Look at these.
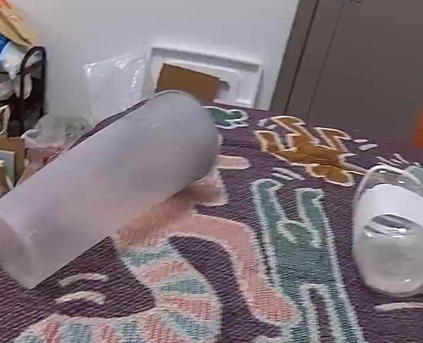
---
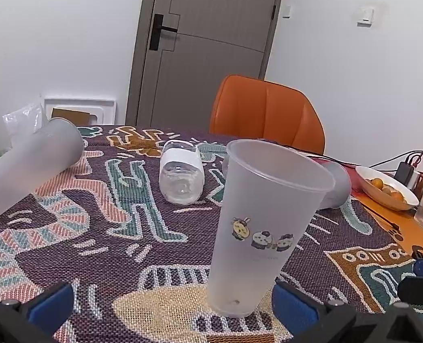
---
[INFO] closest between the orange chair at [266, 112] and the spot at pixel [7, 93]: orange chair at [266, 112]
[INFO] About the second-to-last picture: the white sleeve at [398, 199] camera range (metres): 0.31
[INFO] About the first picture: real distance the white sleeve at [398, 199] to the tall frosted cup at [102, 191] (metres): 0.22
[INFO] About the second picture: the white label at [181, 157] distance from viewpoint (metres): 0.43
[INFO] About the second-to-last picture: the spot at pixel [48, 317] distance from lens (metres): 0.24
